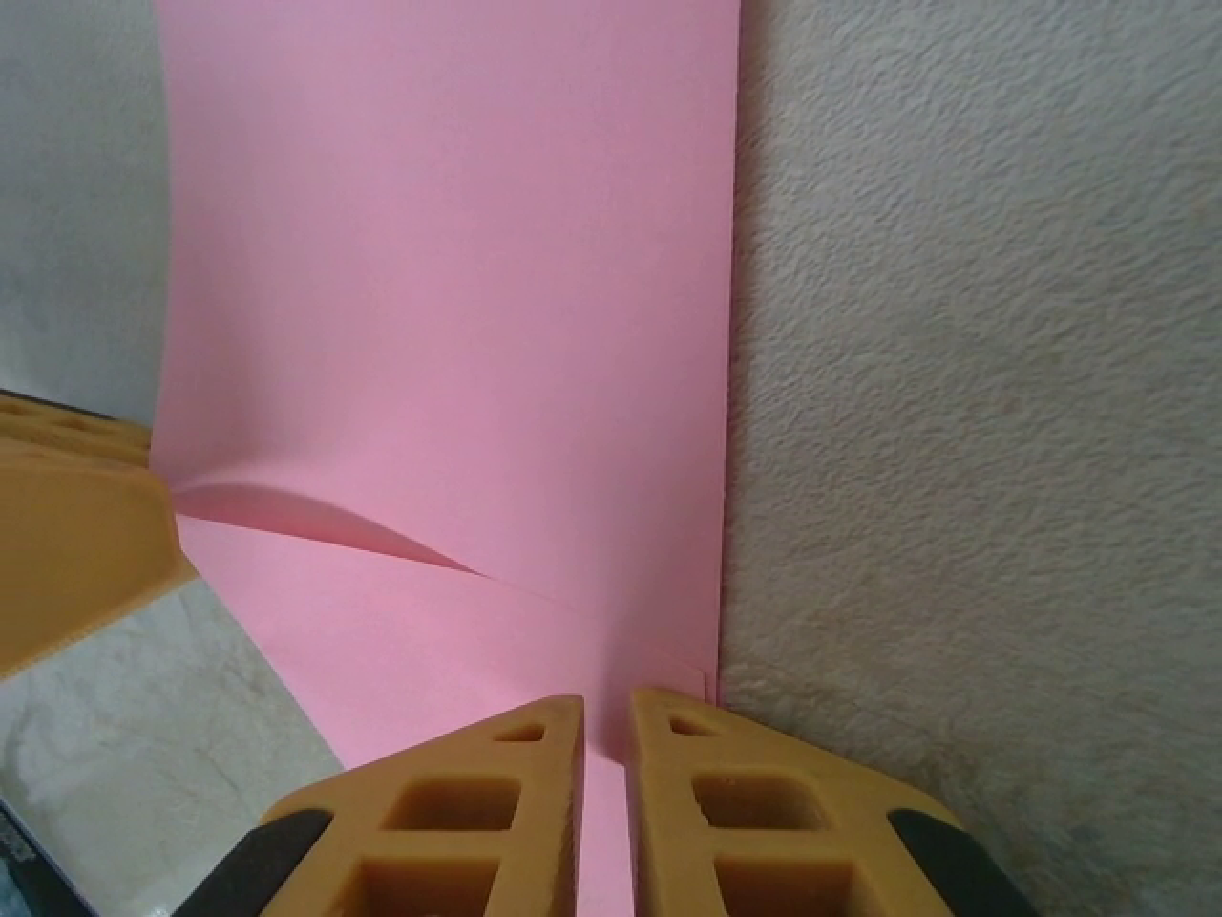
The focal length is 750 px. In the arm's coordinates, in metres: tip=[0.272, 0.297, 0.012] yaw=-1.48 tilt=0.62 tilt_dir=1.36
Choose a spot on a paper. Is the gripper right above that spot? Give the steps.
Paper: at (447, 333)
Spot straight below the gripper: (614, 723)
Gap right in the image ≈ -0.024 m
Gap up in the image ≈ 0.046 m
Image right, in the arm's axes = (cos(yaw), sin(yaw)) = (cos(-1.48), sin(-1.48)) = (0.091, -0.996)
Image up, in the arm's axes = (-sin(yaw), cos(yaw)) = (0.996, 0.091)
Move = gap right · image right + gap up · image up = -0.024 · (0.091, -0.996) + 0.046 · (0.996, 0.091) = (0.044, 0.028) m
Goal = tip + move = (0.272, 0.297) + (0.044, 0.028) = (0.316, 0.325) m
Length of the move = √(0.044² + 0.028²) = 0.052 m
Lined up (within 0.02 m)? 0.052 ≥ 0.02, so no
